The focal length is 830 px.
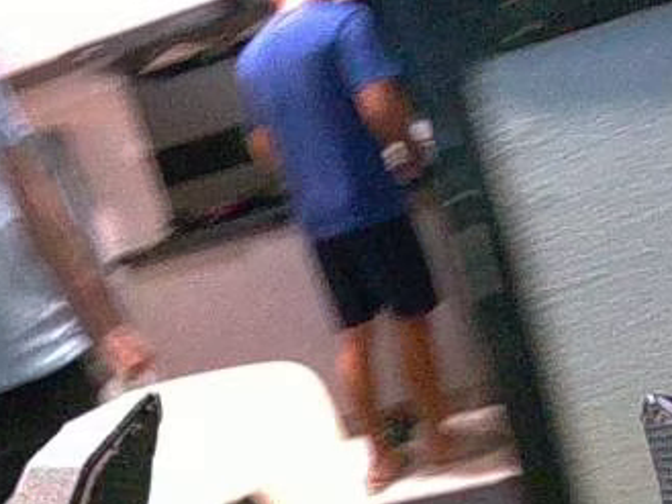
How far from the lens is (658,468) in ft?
0.36

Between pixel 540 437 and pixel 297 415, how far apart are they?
0.45 meters

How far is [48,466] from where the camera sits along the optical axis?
0.09 metres

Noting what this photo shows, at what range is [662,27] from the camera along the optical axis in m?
0.42

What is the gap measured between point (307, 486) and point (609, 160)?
0.47 m

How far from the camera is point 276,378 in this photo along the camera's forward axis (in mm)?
931

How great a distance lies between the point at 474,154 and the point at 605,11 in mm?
94

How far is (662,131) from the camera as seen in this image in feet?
1.42

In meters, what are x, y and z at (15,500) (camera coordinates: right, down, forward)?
(-0.032, 0.025, 0.081)

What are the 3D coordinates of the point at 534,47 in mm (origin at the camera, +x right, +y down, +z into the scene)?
(101, -104, 432)

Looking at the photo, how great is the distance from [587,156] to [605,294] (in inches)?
2.96

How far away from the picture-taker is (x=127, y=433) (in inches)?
3.75

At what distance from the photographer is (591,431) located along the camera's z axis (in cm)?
45.7

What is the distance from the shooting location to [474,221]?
0.45 meters

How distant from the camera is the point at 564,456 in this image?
1.507 feet

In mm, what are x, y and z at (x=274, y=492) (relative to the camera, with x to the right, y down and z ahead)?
(-59, 232, 782)

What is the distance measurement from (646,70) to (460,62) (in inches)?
3.71

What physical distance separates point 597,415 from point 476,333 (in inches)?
3.17
